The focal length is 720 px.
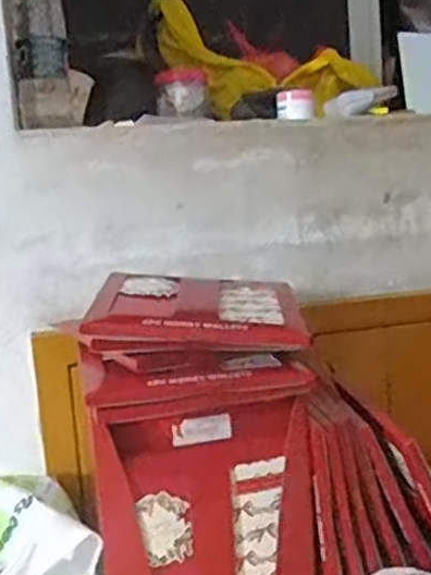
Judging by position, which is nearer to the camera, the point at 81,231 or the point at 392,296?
the point at 81,231

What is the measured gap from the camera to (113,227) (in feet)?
3.01

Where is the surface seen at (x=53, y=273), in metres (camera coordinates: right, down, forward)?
(-0.197, -0.017, 0.898)

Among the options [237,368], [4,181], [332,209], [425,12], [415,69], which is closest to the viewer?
[237,368]

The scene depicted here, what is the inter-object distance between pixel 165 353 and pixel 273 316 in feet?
0.35

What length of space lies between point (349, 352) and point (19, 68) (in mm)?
598

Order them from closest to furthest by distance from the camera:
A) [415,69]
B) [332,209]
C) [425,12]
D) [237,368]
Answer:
1. [237,368]
2. [332,209]
3. [415,69]
4. [425,12]

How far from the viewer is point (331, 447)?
0.71m

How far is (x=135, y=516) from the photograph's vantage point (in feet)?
2.19

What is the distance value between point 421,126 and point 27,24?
541 mm

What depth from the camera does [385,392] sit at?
109.0 centimetres

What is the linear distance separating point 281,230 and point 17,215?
33.9 cm

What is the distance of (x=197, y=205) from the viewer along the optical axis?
37.03 inches

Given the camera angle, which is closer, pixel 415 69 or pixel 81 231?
pixel 81 231

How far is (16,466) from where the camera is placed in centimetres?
91.9

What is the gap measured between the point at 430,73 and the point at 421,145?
0.979 ft

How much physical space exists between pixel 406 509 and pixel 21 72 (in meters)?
0.69

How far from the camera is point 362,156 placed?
989 millimetres

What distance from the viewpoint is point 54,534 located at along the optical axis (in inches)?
26.99

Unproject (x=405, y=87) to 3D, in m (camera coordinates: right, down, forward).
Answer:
(0.328, -0.346, 1.218)

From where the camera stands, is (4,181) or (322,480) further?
(4,181)

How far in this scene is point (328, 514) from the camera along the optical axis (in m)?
0.72

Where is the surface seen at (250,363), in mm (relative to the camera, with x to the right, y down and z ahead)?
(33, 70, 665)
